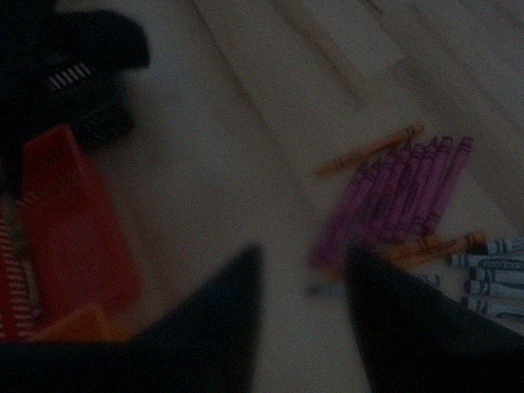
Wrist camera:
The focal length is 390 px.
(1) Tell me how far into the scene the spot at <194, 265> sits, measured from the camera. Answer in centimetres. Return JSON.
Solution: {"estimate_cm": 30.6}
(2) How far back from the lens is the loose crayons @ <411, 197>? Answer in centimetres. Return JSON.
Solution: {"estimate_cm": 28.3}
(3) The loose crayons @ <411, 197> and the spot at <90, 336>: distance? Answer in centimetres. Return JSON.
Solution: {"estimate_cm": 24.6}
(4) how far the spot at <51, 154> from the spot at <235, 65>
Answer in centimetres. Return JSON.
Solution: {"estimate_cm": 18.2}
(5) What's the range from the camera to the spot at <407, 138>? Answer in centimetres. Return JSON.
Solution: {"estimate_cm": 30.5}
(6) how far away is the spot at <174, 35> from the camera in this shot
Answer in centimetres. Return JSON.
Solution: {"estimate_cm": 40.4}
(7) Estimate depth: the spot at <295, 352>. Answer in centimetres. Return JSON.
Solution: {"estimate_cm": 26.8}
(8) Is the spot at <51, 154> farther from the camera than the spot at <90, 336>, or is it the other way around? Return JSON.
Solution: {"estimate": "spot at <51, 154>"}
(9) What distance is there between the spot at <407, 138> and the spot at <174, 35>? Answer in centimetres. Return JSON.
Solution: {"estimate_cm": 25.9}
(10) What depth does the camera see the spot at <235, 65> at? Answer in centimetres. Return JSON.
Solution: {"estimate_cm": 37.2}
